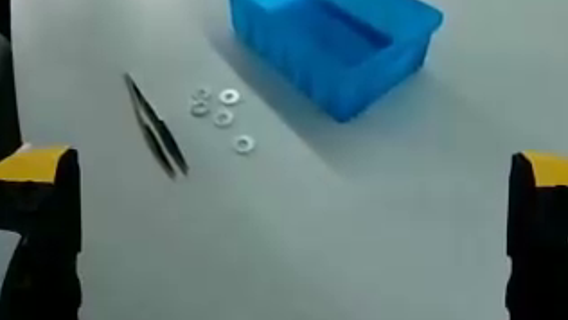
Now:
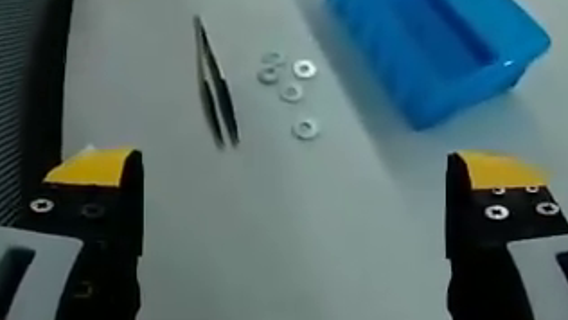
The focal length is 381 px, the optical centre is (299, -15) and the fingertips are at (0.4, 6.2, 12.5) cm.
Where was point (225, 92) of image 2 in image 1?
[166, 131]
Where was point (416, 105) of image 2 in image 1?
[334, 102]
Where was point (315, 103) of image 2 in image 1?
[246, 122]
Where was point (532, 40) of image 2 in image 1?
[426, 20]
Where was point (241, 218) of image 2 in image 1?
[205, 231]
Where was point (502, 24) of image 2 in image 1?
[397, 15]
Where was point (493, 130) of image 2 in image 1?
[415, 107]
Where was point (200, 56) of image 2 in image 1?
[136, 106]
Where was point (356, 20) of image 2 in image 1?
[265, 45]
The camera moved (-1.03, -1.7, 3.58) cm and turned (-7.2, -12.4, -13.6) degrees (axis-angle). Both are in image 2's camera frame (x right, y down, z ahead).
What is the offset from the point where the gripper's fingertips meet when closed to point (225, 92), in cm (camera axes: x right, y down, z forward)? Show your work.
Match in image 1: (166, 131)
Lens distortion: too large to triangulate
Depth by eye ≈ 24.5 cm
Right of the camera ≈ -5.0 cm
Down from the camera ≈ 7.2 cm
Offset = (right, down, depth) − fingertips = (-5.0, 7.2, 24.5) − (0.4, 6.2, 12.5) = (-5.4, 1.0, 12.0) cm
Would the fingertips close on that exact spot? no
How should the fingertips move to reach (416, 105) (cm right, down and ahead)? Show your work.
Match in image 1: (334, 102)
Lens distortion: too large to triangulate
Depth by eye ≈ 22.5 cm
Right of the camera ≈ 7.4 cm
Down from the camera ≈ 7.6 cm
Offset = (right, down, depth) − fingertips = (7.4, 7.6, 22.5) − (0.4, 6.2, 12.5) = (7.0, 1.4, 10.0) cm
Would the fingertips close on that exact spot? no
